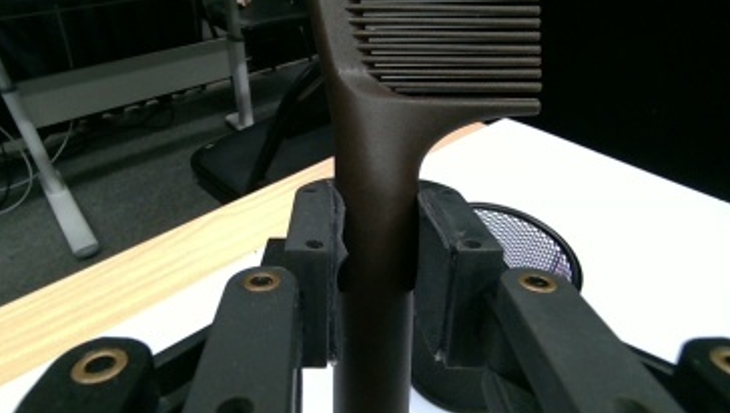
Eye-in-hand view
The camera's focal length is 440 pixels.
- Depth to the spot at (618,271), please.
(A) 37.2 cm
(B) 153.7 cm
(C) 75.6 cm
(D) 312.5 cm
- A
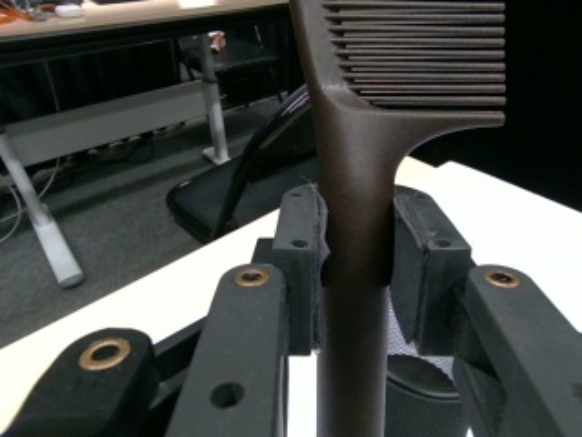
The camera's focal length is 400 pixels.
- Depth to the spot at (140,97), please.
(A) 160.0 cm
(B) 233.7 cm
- A
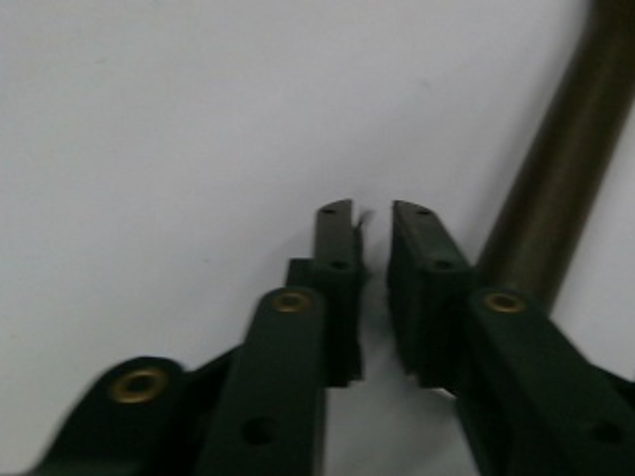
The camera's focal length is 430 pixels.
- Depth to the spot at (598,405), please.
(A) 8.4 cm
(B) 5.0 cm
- B
